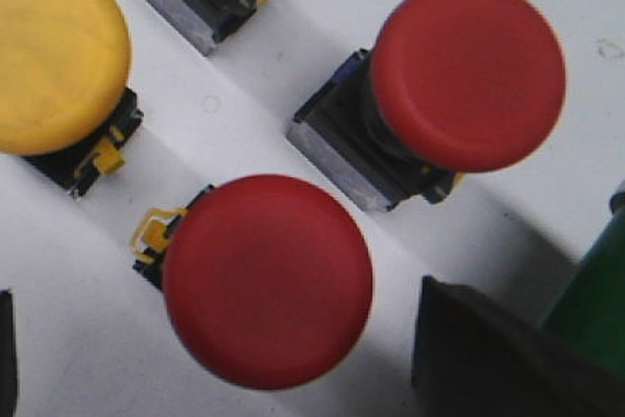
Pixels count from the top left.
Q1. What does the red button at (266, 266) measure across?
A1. 38 mm

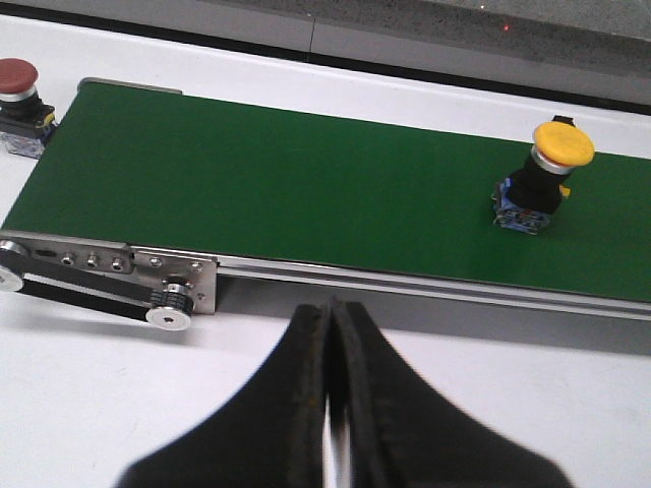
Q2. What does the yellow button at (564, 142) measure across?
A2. 37 mm

